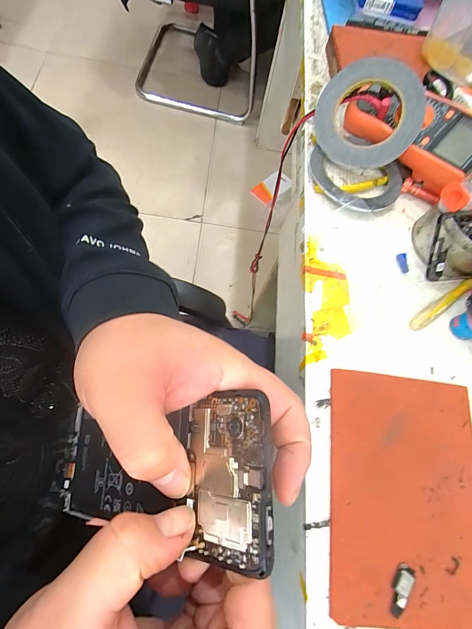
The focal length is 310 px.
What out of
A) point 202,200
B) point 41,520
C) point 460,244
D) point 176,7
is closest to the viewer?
point 41,520

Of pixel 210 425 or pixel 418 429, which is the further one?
pixel 418 429

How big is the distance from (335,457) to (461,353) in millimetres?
192

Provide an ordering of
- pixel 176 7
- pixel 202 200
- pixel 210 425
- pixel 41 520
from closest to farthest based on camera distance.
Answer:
pixel 210 425, pixel 41 520, pixel 202 200, pixel 176 7

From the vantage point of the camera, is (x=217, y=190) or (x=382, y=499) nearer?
(x=382, y=499)

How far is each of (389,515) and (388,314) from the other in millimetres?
196

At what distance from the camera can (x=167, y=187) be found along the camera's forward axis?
1399 mm

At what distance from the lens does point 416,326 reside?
34.1cm

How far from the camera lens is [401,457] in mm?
293

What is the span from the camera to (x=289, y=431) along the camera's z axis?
0.512 ft

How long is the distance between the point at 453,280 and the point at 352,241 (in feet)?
0.419

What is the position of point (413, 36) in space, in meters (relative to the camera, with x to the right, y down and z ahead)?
(0.284, -0.447, 0.497)

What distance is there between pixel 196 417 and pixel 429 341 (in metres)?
0.300

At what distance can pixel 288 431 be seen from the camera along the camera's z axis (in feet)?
0.513

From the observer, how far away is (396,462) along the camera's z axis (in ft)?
0.954

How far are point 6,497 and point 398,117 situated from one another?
54.4 centimetres

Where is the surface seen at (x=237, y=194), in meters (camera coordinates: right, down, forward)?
(0.006, -0.532, 1.367)

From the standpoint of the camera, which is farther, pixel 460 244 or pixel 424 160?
pixel 424 160

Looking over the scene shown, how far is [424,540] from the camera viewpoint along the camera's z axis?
0.272 meters

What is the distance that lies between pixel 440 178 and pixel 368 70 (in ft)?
0.528

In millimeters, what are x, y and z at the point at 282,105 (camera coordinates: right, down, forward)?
(180, -814, 1208)

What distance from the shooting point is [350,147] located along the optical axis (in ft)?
1.287

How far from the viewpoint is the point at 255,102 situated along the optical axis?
4.815 ft
